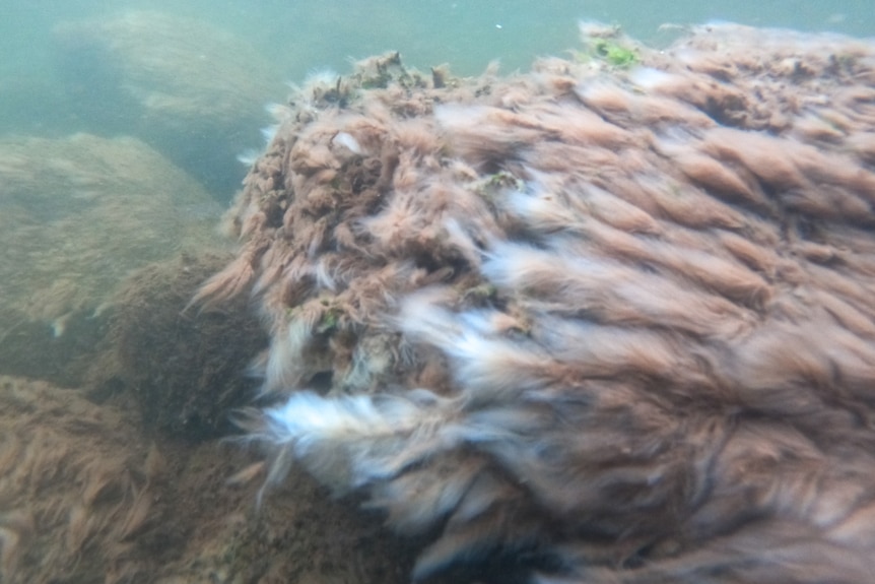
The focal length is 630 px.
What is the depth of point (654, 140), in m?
0.236
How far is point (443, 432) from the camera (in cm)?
21.1
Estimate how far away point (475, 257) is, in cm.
22.4
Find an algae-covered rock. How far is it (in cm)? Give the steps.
Pixel: (170, 86)
Opposite edges: (54, 36), (259, 127)
Span in the image = √((259 - 54)² + (127 - 36)²) = 224 px
Physical span ≈ 30.0 cm
Distance = focal length × physical span / span in the image = 630 × 30.0 / 224 = 84.4 cm
